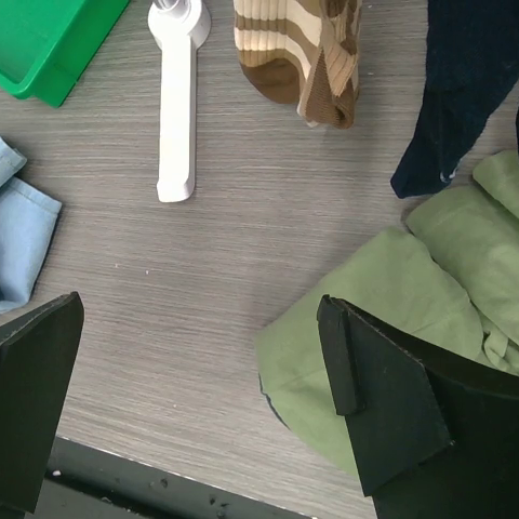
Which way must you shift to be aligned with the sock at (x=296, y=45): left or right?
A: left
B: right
B
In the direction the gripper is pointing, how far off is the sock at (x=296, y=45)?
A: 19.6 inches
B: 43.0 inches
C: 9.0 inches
C
